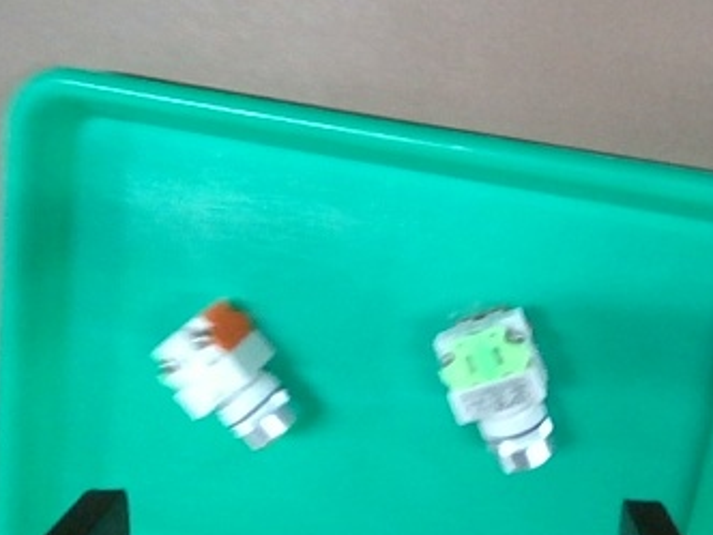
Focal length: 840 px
To spot the green cap at pixel [490, 370] near the end of an edge-to-edge sweep of the photo, should the sweep begin at the right or left edge? Left
Would a sticker reading 'bigger of the pair' be misplaced if it went on the green tray at pixel [381, 222] rather than the green cap at pixel [490, 370]? No
Along a one-metre shelf, which could you line up more of, end to end: the green cap at pixel [490, 370] or the green tray at pixel [381, 222]? The green cap
